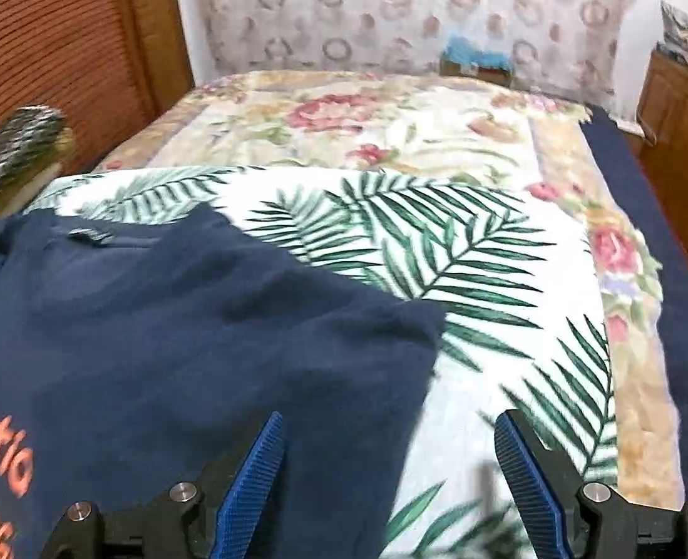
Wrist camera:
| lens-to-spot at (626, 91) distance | 1.4 metres |
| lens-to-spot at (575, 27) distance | 1.3 metres |
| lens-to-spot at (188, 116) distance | 1.0 metres |
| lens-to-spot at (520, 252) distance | 0.2 metres |
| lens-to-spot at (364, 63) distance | 1.7 metres |
